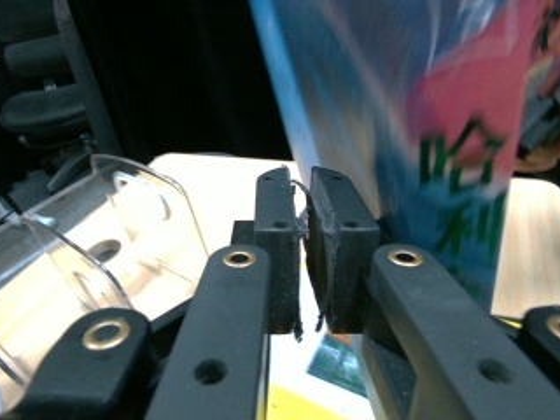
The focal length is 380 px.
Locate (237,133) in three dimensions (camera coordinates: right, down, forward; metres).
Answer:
(-0.168, -0.299, 1.494)

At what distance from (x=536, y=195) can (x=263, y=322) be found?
491 mm

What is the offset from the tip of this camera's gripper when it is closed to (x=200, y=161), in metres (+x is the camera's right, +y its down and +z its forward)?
(-0.142, -0.083, 0.525)

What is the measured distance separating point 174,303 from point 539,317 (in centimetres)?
37.0

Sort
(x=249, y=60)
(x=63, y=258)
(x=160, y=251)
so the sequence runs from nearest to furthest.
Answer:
(x=63, y=258) → (x=160, y=251) → (x=249, y=60)

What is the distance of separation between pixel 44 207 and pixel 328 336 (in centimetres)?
27.9

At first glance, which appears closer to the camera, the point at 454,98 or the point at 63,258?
the point at 454,98

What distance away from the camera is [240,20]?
1.224 m

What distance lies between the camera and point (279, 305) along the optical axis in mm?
87

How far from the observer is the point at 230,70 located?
52.84 inches

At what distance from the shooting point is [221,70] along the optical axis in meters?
1.345

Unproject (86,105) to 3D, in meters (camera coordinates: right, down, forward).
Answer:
(-0.740, -0.399, 1.439)

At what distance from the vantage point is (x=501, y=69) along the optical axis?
0.076 metres

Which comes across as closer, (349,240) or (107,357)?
(107,357)

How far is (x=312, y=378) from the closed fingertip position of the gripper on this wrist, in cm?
17.5

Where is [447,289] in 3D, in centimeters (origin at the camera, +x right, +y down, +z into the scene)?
(2.9, 1.4, 6.6)

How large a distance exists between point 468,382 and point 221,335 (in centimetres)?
3.4

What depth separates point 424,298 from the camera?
0.209ft

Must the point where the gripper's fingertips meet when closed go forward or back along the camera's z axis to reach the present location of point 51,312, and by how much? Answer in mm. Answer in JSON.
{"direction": "forward", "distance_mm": 293}

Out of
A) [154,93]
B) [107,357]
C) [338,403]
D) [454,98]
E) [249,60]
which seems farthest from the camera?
[154,93]

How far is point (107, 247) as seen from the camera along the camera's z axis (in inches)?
18.46

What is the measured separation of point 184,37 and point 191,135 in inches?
15.14

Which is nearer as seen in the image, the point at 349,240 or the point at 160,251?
the point at 349,240

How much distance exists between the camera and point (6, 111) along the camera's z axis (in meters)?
1.770

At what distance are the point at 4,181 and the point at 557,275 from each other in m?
2.367

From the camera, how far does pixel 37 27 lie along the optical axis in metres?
1.869

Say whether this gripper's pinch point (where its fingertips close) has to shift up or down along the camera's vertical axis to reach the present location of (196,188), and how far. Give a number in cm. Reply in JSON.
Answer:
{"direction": "up", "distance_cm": 3.5}
